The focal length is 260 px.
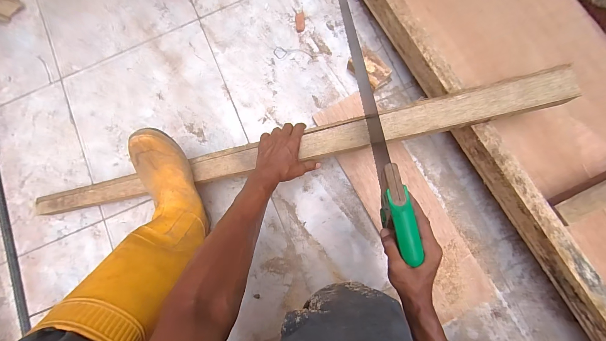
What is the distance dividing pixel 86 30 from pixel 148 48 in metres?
0.193

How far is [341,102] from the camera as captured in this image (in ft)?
2.059

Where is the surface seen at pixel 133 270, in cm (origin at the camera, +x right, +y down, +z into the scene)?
(-21.3, 12.5, 32.5)

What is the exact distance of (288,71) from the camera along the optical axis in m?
0.656

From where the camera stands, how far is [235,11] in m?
0.690

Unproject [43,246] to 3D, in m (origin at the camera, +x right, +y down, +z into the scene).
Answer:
(-0.640, 0.187, 0.639)

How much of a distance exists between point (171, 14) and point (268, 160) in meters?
0.562

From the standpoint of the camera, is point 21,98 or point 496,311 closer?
point 496,311

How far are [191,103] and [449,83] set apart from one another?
59.2cm

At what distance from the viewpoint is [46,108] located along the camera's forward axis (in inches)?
26.80

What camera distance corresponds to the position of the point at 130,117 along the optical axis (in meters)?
0.660

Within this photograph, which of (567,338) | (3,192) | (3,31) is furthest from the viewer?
(3,31)

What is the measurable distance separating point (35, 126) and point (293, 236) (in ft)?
2.411

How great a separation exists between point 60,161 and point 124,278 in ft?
1.824

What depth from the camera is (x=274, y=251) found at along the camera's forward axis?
0.600 meters

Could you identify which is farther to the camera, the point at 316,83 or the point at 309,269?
the point at 316,83

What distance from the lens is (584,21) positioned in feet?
1.816

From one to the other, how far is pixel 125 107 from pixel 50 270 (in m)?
0.436

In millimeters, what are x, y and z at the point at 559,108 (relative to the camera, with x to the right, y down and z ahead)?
(527, -128, 531)

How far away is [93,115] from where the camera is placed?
66.8 cm

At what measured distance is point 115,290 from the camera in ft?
0.957

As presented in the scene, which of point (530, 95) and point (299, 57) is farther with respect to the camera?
point (299, 57)

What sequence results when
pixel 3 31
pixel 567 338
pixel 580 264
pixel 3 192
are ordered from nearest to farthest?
1. pixel 580 264
2. pixel 567 338
3. pixel 3 192
4. pixel 3 31
